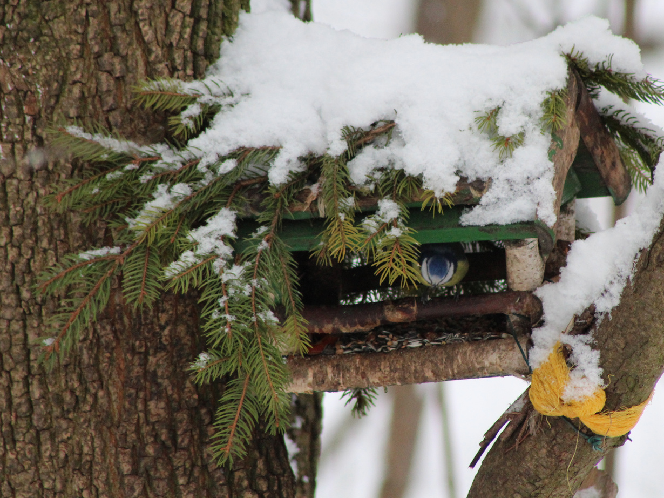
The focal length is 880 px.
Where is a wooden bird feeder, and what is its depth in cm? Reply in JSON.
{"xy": [458, 314], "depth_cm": 57.4}
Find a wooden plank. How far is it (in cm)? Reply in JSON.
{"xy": [419, 223], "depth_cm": 53.2}
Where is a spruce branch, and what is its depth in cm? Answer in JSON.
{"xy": [621, 82], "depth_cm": 57.8}
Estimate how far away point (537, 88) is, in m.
0.529
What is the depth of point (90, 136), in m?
0.544
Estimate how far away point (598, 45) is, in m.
0.567
